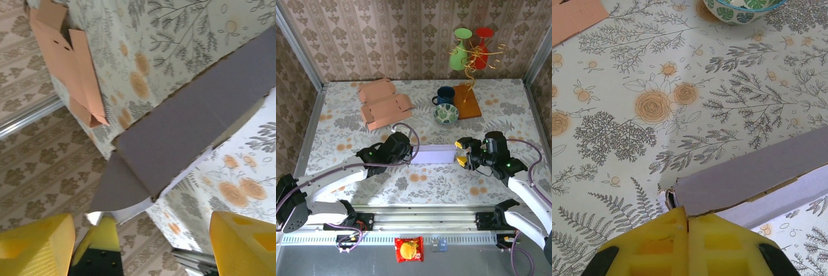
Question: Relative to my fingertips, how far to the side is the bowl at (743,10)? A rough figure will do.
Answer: 6 cm to the right, roughly.

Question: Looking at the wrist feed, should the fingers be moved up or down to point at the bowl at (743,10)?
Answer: Up in the wrist-cam view.

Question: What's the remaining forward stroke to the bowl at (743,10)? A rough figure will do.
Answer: 22 cm.

